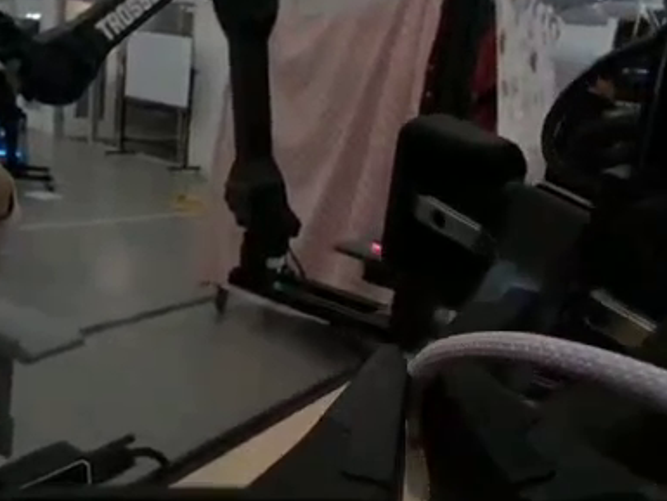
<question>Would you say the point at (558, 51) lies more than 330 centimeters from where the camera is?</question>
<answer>no</answer>
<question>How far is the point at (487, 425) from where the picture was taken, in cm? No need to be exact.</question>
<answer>7 centimeters</answer>
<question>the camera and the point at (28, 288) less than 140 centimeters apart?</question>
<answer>no</answer>
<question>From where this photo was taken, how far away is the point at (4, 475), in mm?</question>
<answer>295 millimeters</answer>
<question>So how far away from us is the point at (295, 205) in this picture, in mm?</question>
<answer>2342 millimeters</answer>
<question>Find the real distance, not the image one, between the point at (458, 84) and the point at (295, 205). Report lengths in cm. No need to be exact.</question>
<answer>180 centimeters</answer>
